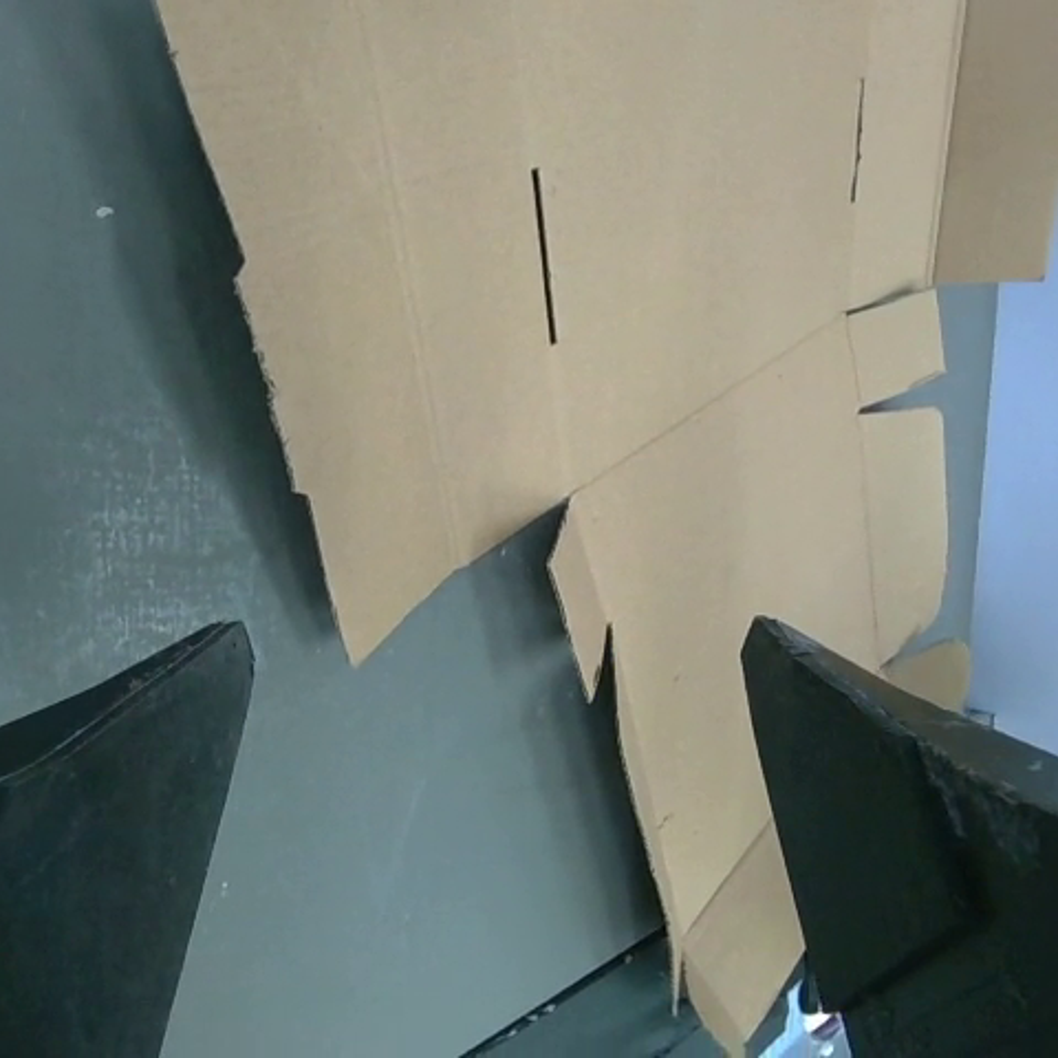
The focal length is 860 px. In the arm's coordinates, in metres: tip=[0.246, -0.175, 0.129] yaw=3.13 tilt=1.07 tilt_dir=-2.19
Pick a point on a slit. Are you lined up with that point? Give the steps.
Slit: pixel (547, 276)
Going straight down, the gripper lands at: (191, 583)
Error right in the picture ≈ 0.126 m
Error up in the picture ≈ 0.096 m
Picture right, in the arm's axes = (cos(yaw), sin(yaw)) = (cos(3.13), sin(3.13)) = (-1.000, 0.012)
Picture up, in the arm's axes = (-sin(yaw), cos(yaw)) = (-0.012, -1.000)
Move = error right × picture right + error up × picture up = 0.126 × (-1.000, 0.012) + 0.096 × (-0.012, -1.000) = (-0.127, -0.094) m
Goal = tip + move = (0.246, -0.175) + (-0.127, -0.094) = (0.119, -0.269) m
Distance to move = √((-0.127)² + (-0.094)²) = 0.158 m
Lined up (within 0.02 m)? 0.158 ≥ 0.02, so no
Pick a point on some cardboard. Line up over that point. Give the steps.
Cardboard: pixel (587, 252)
Going straight down, the gripper lands at: (191, 583)
Error right in the picture ≈ 0.147 m
Error up in the picture ≈ 0.109 m
Picture right, in the arm's axes = (cos(yaw), sin(yaw)) = (cos(3.13), sin(3.13)) = (-1.000, 0.012)
Picture up, in the arm's axes = (-sin(yaw), cos(yaw)) = (-0.012, -1.000)
Move = error right × picture right + error up × picture up = 0.147 × (-1.000, 0.012) + 0.109 × (-0.012, -1.000) = (-0.148, -0.107) m
Goal = tip + move = (0.246, -0.175) + (-0.148, -0.107) = (0.098, -0.282) m
Distance to move = √((-0.148)² + (-0.107)²) = 0.183 m
Lined up before the move (within 0.02 m)? 0.183 ≥ 0.02, so no
